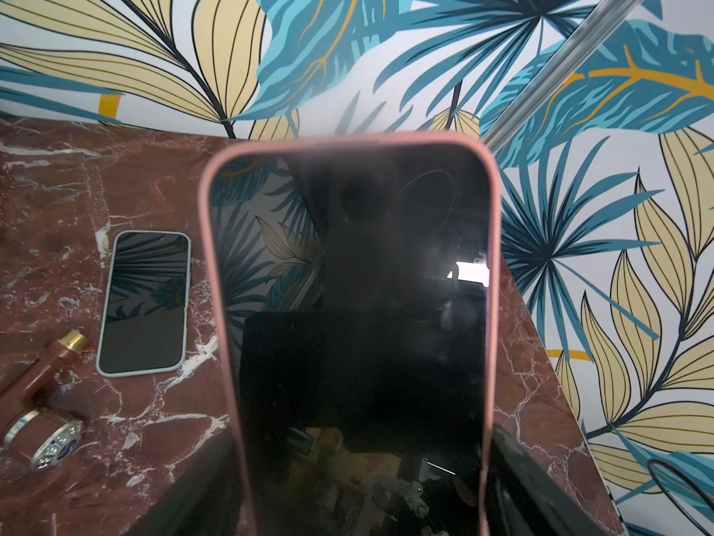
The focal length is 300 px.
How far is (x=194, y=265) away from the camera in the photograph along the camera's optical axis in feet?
1.215

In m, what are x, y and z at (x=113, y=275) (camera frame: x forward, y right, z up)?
(0.327, -0.262, -0.008)

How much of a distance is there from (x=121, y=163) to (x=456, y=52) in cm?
50.8

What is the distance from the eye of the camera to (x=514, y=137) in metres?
0.639

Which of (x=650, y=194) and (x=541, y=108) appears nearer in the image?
(x=650, y=194)

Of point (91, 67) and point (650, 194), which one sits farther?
point (650, 194)

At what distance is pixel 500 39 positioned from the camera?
1.562 ft

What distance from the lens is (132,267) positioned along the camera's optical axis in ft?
1.101

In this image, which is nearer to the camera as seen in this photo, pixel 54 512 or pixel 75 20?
pixel 54 512

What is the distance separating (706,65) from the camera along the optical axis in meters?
0.389

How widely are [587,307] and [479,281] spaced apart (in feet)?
1.983

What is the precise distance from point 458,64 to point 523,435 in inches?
22.27

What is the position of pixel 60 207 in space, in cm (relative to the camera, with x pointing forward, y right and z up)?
(34.0, -33.2, 6.3)

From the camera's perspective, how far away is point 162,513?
61mm

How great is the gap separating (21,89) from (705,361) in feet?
3.088

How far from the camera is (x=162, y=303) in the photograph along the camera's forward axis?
33.2cm

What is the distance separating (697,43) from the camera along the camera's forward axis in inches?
15.52
